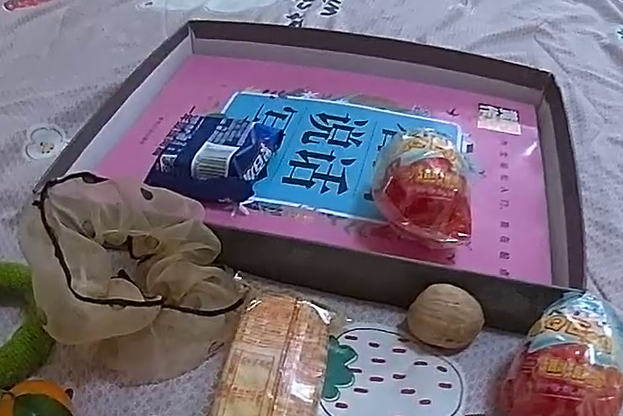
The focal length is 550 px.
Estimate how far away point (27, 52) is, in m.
0.438
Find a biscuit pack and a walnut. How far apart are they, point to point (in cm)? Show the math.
Biscuit pack: pixel (272, 377), depth ≈ 20.5 cm
Walnut: pixel (444, 316), depth ≈ 24.0 cm
Difference in the image plane ≈ 7.6 cm
Depth difference = 24.0 - 20.5 = 3.5 cm
Straight-line distance = √(difference in the image plane² + depth difference²) = √(7.6² + 3.5²) = 8.4 cm
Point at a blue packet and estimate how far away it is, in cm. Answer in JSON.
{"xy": [218, 157], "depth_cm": 29.9}
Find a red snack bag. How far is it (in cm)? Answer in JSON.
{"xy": [567, 385], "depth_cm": 19.5}
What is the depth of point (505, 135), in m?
0.362
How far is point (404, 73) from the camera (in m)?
0.402
